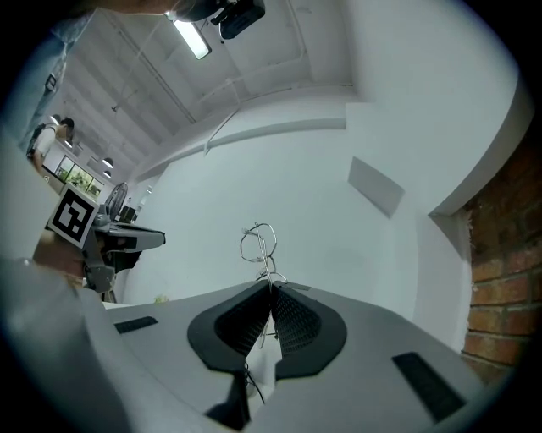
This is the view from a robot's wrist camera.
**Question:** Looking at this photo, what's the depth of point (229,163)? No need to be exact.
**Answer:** Around 34 in

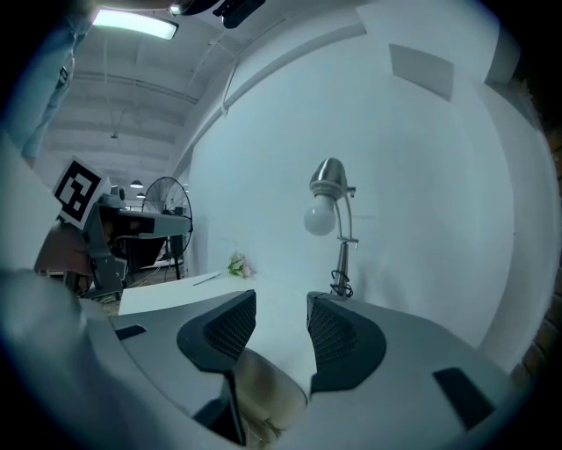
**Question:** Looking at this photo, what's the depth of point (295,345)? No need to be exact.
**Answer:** Around 10 in

